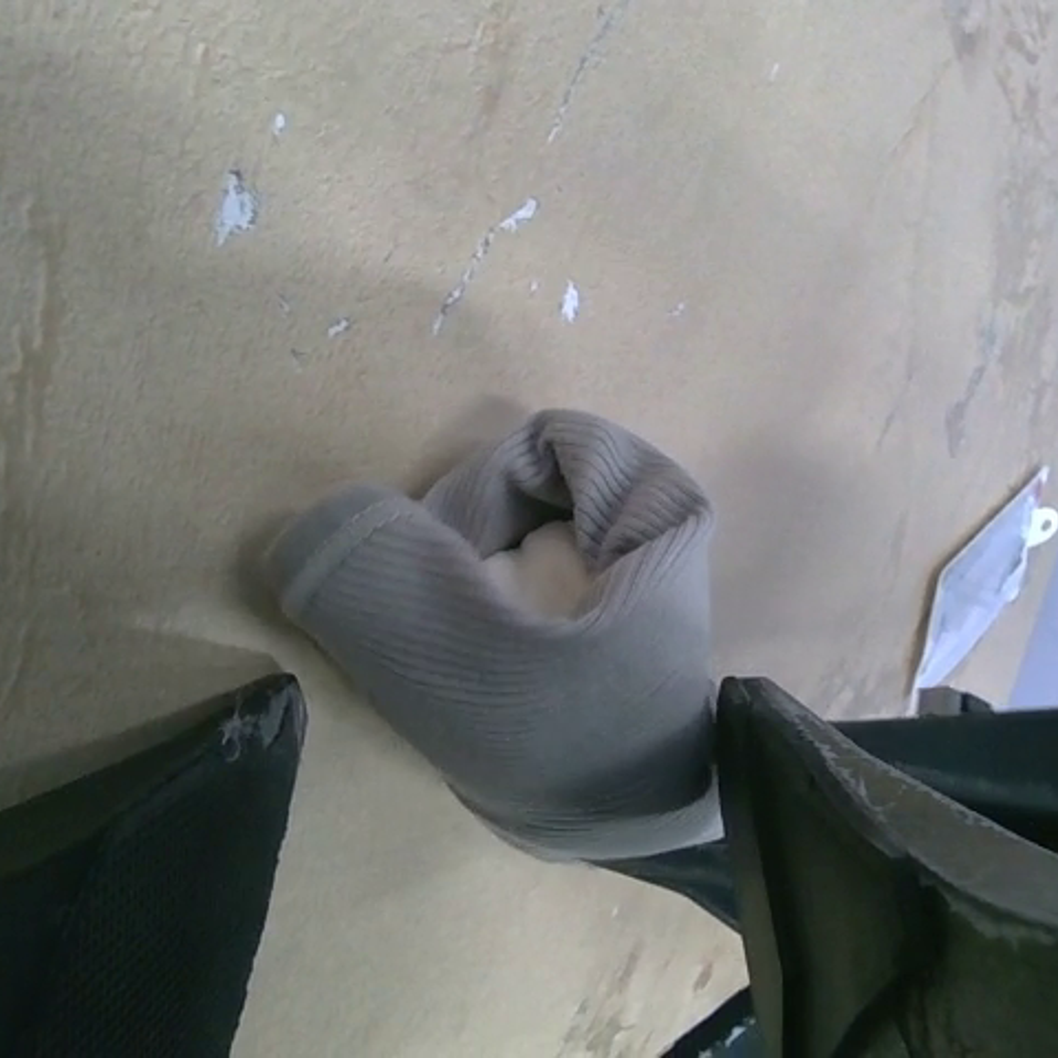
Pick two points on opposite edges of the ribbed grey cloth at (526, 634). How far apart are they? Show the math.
Physical size ~ 6.8 cm
Edges: (462, 466), (611, 858)
Apparent size = sqrt((611 - 462)**2 + (858 - 466)**2) = 419 px
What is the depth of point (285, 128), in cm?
12.2
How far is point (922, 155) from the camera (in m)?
0.288
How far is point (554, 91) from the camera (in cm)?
15.8
